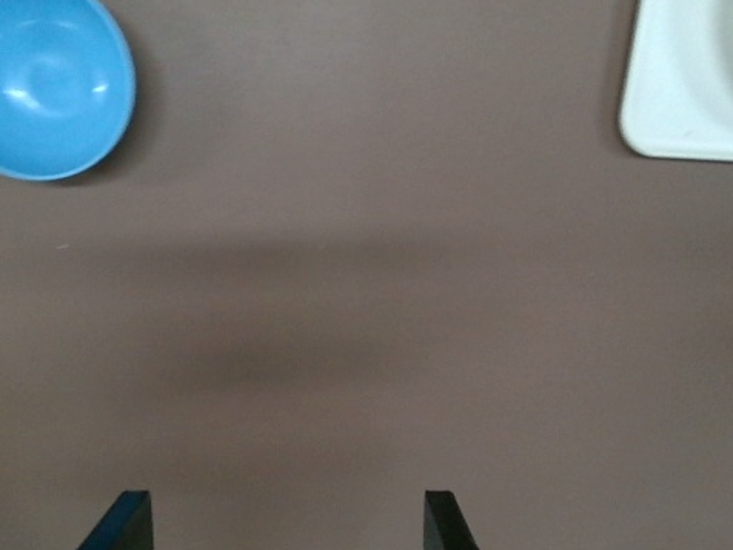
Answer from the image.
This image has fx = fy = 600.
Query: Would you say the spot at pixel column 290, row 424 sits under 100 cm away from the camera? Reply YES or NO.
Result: YES.
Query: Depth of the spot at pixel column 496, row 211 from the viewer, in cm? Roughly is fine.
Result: I'd estimate 51 cm.
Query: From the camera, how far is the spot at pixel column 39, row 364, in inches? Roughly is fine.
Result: 19 in, roughly.
